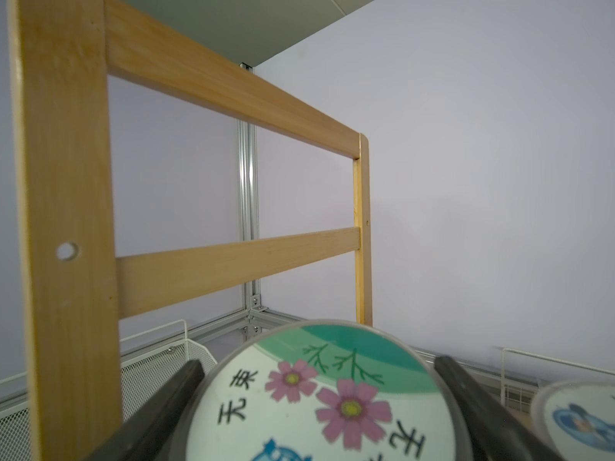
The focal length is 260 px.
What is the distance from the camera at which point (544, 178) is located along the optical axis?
305mm

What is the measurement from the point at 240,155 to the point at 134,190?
0.236 m

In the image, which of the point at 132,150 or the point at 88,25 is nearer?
the point at 88,25

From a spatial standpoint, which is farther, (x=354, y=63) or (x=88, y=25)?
(x=354, y=63)

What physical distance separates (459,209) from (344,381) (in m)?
0.355

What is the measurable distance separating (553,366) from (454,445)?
1.246 feet

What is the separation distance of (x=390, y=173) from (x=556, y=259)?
0.236 m

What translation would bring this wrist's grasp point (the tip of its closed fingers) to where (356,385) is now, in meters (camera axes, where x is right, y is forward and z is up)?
(0.011, -0.013, 0.003)

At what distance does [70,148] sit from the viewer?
0.078 m

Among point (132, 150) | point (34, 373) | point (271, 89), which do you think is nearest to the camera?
point (34, 373)

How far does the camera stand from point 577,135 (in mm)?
285

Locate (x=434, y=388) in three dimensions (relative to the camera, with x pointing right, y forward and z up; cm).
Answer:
(4.0, 7.9, -4.5)

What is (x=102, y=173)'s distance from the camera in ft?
0.273

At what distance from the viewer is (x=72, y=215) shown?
78 mm

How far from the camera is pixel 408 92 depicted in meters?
0.395

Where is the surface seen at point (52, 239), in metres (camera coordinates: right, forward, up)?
(-0.071, 0.075, -0.002)

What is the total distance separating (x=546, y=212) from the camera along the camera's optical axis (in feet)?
1.004

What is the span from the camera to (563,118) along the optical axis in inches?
11.44

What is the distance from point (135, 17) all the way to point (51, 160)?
5.4 centimetres

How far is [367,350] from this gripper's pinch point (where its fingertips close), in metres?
0.020

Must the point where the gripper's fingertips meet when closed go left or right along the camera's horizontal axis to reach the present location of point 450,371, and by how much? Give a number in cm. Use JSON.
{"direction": "right", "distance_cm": 4.2}

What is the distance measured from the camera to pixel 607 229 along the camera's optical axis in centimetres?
27.6

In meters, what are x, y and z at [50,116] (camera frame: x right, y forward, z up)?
(-0.072, 0.074, 0.030)

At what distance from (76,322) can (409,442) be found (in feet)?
0.319

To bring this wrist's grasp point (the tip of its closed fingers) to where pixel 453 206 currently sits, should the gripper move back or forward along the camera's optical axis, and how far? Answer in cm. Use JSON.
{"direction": "forward", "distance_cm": 27.2}

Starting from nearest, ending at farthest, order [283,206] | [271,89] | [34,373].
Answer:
[34,373]
[271,89]
[283,206]
